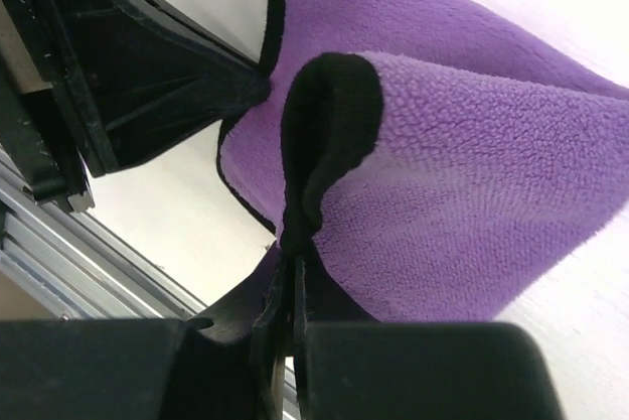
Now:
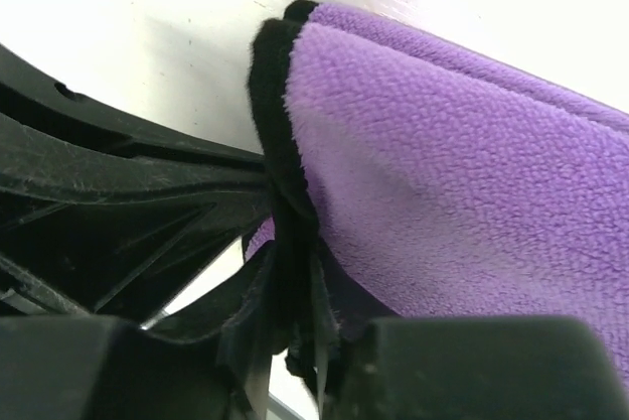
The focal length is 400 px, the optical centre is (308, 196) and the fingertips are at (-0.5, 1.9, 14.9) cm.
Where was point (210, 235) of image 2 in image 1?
[199, 108]
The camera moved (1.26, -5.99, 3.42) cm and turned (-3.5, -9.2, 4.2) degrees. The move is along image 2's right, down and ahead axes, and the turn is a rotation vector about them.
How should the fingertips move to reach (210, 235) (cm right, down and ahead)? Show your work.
In image 1: (199, 108)
Lens distortion: small
Without the rotation = (199, 108) rotated by (3.5, 9.2, -4.2) degrees = (258, 91)
Shift in y = 91 - 235 = -144 px
Pixels from centre = 91 - 196 = -105 px
Depth = (focal length * move down - pixels from centre * move ahead) / shift = (400 * (-5.99) - (-105) * 3.42) / (-144) = (-2396 - (-359.1)) / (-144) = -2036.9 / (-144) = 14.1 cm
Right of the camera = (x - centre x) * depth / focal length = (210 - 308) * 14.1 / 400 = -3.5 cm
Down from the camera = (y - centre y) * depth / focal length = (235 - 196) * 14.1 / 400 = 1.4 cm
Offset = (right, down, depth) - fingertips = (-3.5, 1.4, 14.1) - (-0.5, 1.9, 14.9) = (-3.0, -0.5, -0.8) cm
Would the fingertips close on that exact spot? maybe
